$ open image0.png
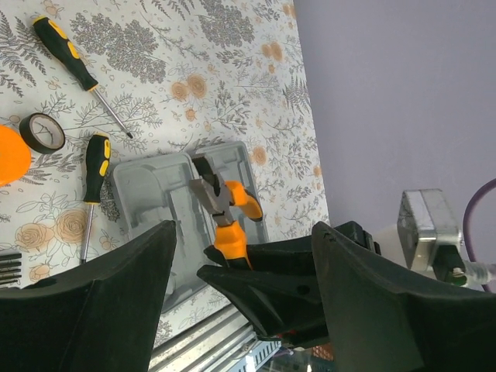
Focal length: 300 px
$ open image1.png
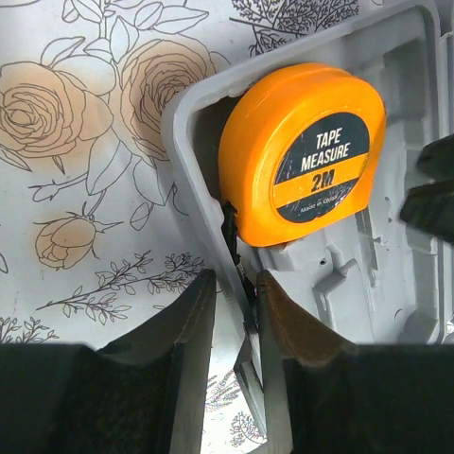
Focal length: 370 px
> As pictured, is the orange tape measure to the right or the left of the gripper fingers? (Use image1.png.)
right
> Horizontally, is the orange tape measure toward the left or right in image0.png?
left
